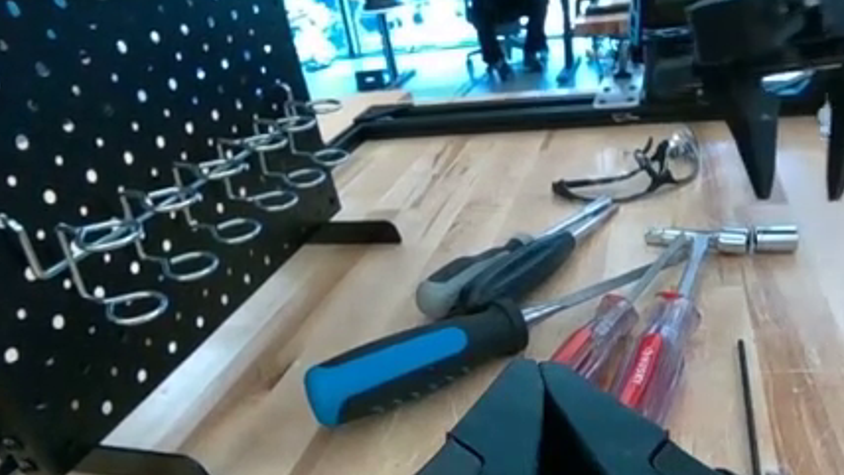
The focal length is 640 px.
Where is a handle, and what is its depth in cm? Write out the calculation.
Location: (397, 369)
Edges: (311, 402), (524, 319)
Span in pixels = √((524 - 311)² + (402 - 319)²) = 229 px
Physical span ≈ 12.7 cm
Distance = focal length · physical span / span in pixels = 640 · 12.7 / 229 = 35.5 cm
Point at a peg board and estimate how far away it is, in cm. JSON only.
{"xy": [71, 46], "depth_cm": 30.0}
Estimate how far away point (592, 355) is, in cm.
34.0
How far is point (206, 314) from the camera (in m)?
0.391
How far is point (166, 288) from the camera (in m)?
0.357
